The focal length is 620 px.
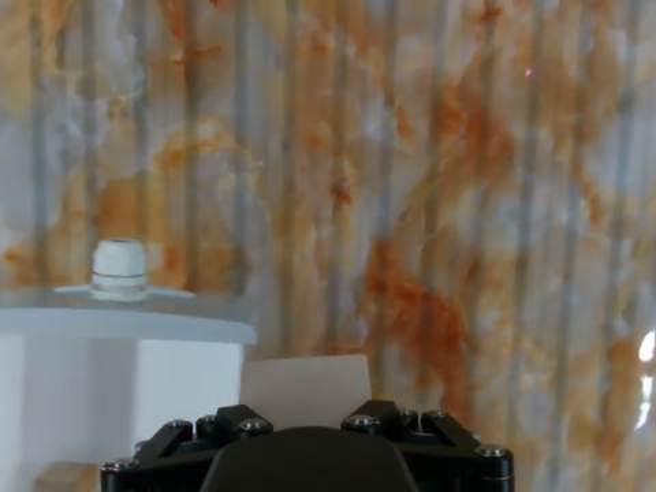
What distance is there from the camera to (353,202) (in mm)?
512

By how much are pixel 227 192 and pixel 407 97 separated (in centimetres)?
16.6

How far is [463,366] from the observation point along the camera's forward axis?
533mm

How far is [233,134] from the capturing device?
0.50 metres

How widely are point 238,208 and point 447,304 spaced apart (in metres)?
0.19

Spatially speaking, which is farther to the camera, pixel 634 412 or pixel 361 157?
pixel 634 412

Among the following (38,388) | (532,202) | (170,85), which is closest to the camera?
(38,388)

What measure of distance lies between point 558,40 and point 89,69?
0.38m

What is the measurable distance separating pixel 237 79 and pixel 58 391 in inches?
10.55

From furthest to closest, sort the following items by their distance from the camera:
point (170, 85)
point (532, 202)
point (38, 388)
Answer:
point (532, 202), point (170, 85), point (38, 388)

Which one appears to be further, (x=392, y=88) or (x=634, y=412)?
(x=634, y=412)

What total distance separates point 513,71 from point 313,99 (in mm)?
164

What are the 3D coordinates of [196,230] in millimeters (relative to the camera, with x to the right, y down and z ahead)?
(-108, -13, 505)

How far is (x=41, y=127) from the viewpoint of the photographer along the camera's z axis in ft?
1.60

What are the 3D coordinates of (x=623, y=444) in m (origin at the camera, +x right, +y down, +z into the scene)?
(0.261, 0.175, 0.551)

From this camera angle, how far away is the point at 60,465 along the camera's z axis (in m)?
0.41

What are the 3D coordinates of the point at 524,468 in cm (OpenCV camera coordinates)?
(17.2, 19.5, 54.6)

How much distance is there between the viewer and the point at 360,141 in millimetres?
507

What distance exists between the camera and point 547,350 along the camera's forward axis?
53.7cm

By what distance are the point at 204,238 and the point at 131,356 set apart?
13.2 centimetres

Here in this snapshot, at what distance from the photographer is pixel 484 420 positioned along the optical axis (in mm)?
539

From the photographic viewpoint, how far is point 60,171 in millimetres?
491

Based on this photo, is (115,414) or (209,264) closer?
(115,414)
